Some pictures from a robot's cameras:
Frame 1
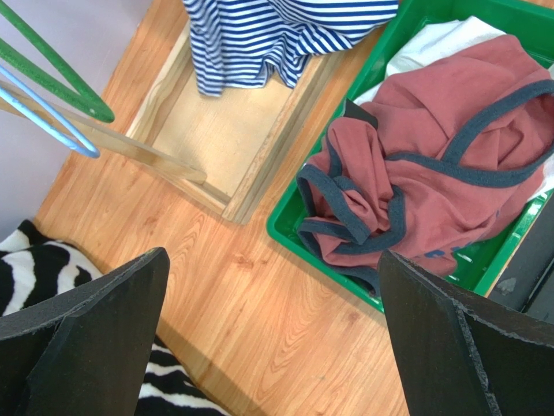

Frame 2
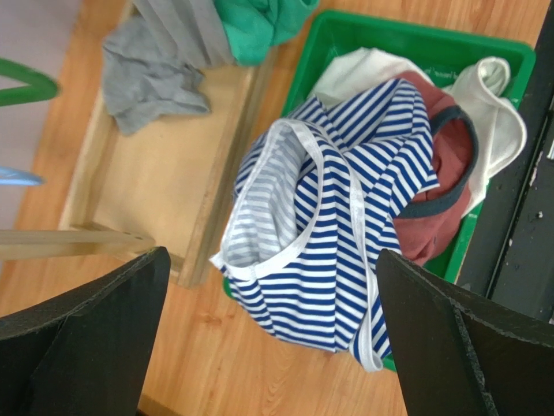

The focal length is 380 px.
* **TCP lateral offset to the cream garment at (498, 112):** right: 0.226 m
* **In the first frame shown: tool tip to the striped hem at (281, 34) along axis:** 0.418 m
